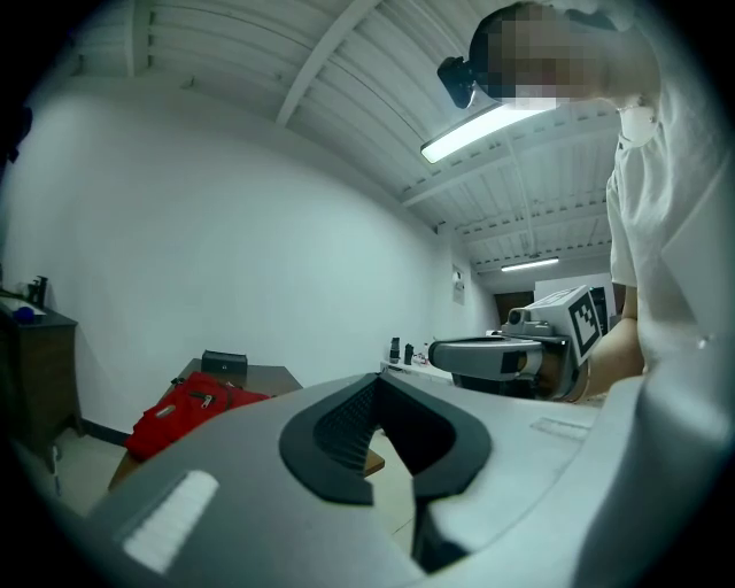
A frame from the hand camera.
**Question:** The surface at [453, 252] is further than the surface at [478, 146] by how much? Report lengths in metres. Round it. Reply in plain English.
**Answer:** 1.2 meters behind.

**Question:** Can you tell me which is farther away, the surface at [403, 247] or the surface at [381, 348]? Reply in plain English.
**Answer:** The more distant is the surface at [403, 247].

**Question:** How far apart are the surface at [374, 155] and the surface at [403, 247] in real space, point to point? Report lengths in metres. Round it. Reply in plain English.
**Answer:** They're about 1.1 meters apart.

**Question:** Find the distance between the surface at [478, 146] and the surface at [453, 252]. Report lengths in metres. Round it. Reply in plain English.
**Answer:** Looks like 1.5 meters.

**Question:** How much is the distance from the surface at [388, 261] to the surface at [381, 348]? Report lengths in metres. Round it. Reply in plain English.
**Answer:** 0.9 meters or so.

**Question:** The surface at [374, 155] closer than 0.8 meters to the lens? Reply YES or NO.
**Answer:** NO

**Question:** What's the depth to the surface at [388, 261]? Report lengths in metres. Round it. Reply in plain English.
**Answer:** Around 1.9 meters.

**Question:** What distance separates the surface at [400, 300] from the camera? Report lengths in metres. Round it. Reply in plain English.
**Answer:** That's 1.9 meters.

